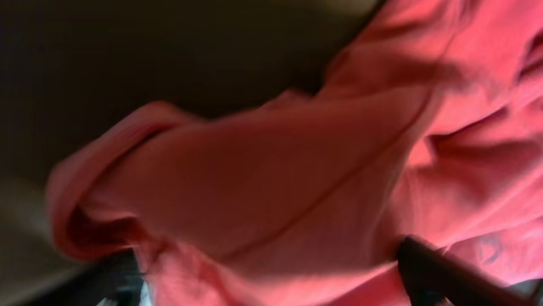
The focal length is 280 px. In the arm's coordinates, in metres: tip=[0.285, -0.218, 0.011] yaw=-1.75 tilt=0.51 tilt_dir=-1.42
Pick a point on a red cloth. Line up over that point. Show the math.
Red cloth: pixel (263, 201)
Where the gripper would land: (271, 251)
Offset right in the picture ~ -0.002 m
Offset up in the picture ~ 0.019 m
Picture right, in the arm's axes = (cos(yaw), sin(yaw)) = (cos(-1.75), sin(-1.75)) = (-0.178, -0.984)
Picture up, in the arm's axes = (-sin(yaw), cos(yaw)) = (0.984, -0.178)
Move = offset right * picture right + offset up * picture up = -0.002 * (-0.178, -0.984) + 0.019 * (0.984, -0.178) = (0.019, -0.001) m
New position = tip + move = (0.285, -0.218) + (0.019, -0.001) = (0.304, -0.219) m
Distance to move = sqrt(0.019**2 + (-0.001)**2) = 0.019 m
Lined up before the move (within 0.02 m)? 0.019 < 0.02, so yes
